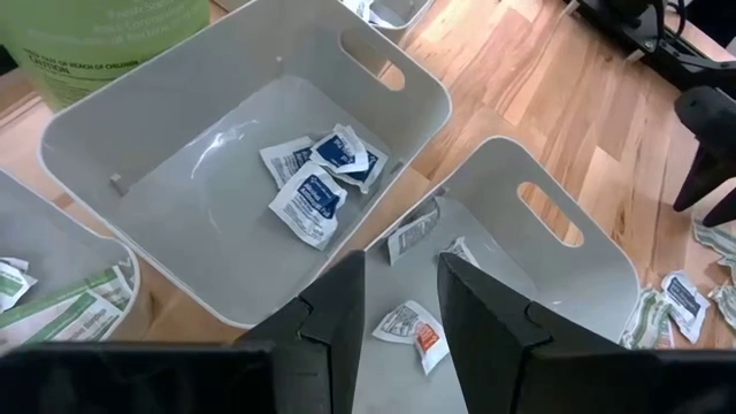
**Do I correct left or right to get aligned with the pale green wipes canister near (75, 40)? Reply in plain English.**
To bring the tool in line with the pale green wipes canister near (75, 40), nudge it left.

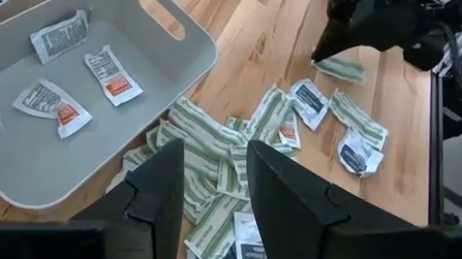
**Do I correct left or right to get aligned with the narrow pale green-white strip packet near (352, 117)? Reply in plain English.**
To bring the tool in line with the narrow pale green-white strip packet near (352, 117), nudge it right.

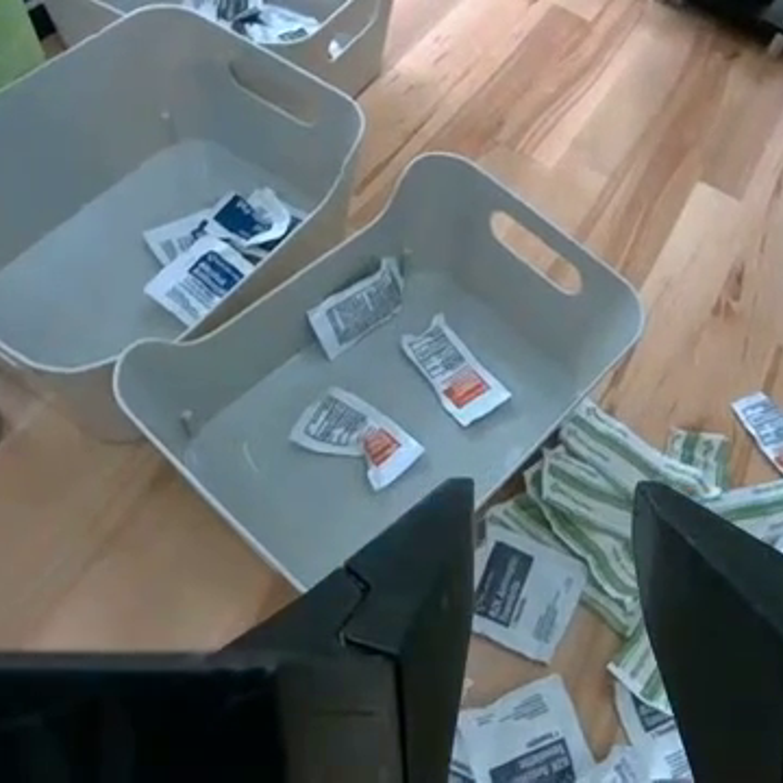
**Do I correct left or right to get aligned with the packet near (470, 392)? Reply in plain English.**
To bring the tool in line with the packet near (470, 392), nudge it left.

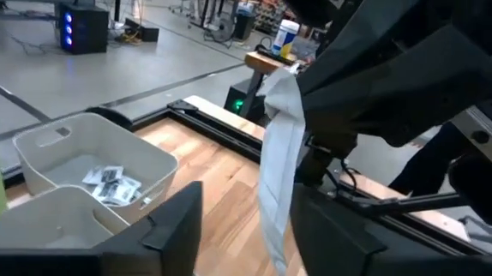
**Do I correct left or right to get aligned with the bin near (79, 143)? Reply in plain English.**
To bring the tool in line with the bin near (79, 143), nudge it left.

